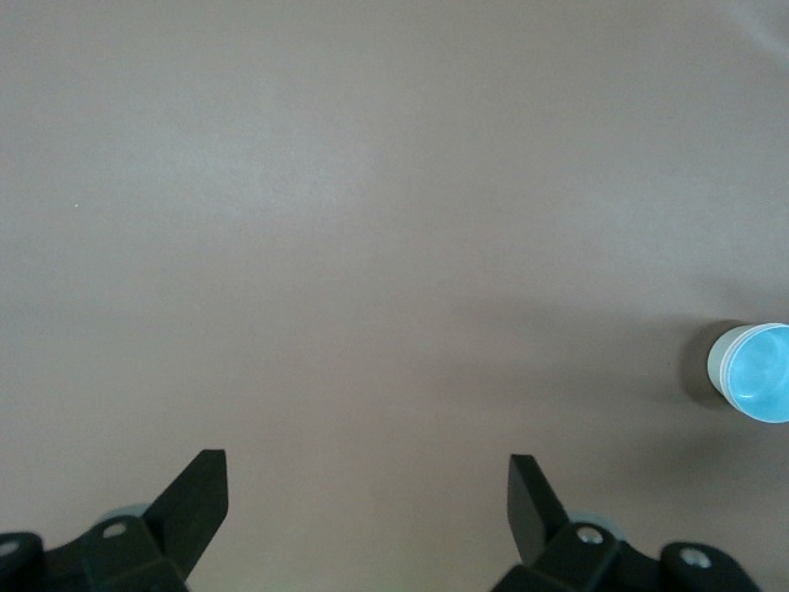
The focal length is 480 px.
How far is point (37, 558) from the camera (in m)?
0.102
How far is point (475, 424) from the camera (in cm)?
63.1
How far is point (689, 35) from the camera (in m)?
0.570
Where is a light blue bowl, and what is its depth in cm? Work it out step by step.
Location: (748, 358)
Opposite edges: (748, 326), (748, 415)
Apparent size = 415 - 326 = 89 px
Actual size ~ 11.0 cm
Distance from the camera = focal length * actual size / apparent size = 480 * 11.0 / 89 = 59.3 cm
